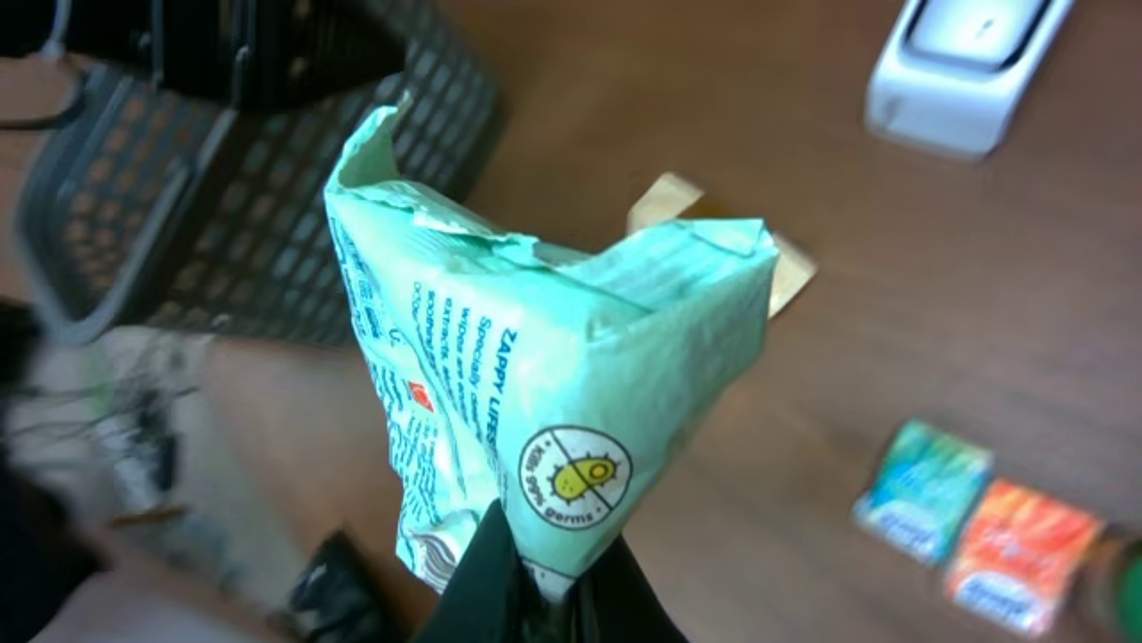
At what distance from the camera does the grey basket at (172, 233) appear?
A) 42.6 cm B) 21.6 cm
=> A
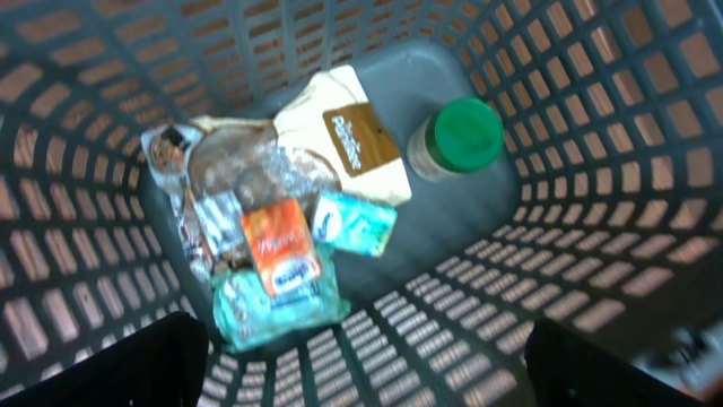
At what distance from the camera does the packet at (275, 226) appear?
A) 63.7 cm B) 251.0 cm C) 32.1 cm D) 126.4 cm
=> C
